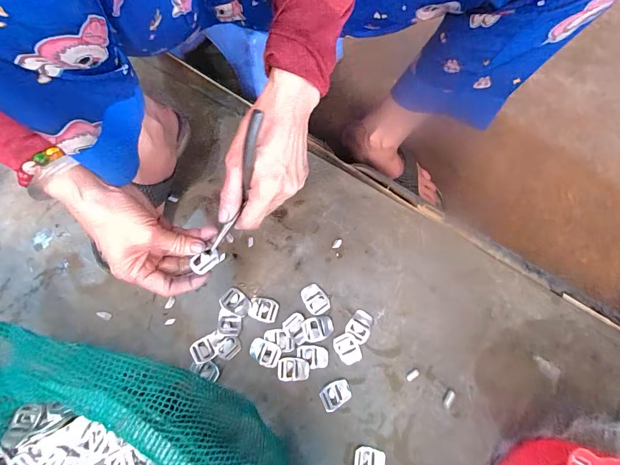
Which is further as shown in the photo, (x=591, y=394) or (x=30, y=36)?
(x=591, y=394)

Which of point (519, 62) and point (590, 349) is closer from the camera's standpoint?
point (519, 62)

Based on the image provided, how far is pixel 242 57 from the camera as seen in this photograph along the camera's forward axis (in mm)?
470

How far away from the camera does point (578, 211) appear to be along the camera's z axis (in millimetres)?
630

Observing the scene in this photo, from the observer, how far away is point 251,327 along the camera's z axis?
414 millimetres

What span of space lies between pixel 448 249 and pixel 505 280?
0.280ft

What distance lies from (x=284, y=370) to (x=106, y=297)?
0.824ft

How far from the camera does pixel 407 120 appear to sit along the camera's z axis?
0.481m

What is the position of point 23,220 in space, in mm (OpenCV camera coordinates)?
(-392, -17, 440)

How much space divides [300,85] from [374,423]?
39.3 centimetres

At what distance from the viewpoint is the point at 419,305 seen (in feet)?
1.407

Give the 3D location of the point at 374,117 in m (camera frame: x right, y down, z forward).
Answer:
(0.102, -0.180, 0.503)

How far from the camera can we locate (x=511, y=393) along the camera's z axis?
40.9 centimetres

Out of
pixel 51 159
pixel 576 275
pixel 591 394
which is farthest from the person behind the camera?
pixel 576 275

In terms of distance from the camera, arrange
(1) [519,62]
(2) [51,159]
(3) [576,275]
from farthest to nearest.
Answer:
1. (3) [576,275]
2. (1) [519,62]
3. (2) [51,159]

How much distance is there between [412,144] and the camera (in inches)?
24.06

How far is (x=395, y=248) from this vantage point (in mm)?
440

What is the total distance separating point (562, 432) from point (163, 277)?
1.647ft

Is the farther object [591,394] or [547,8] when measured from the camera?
[591,394]

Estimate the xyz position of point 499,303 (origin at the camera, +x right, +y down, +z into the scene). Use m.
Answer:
(0.257, 0.095, 0.435)

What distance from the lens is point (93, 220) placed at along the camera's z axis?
26.7 cm

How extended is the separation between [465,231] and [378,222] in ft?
0.426

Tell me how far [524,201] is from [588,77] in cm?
32.4
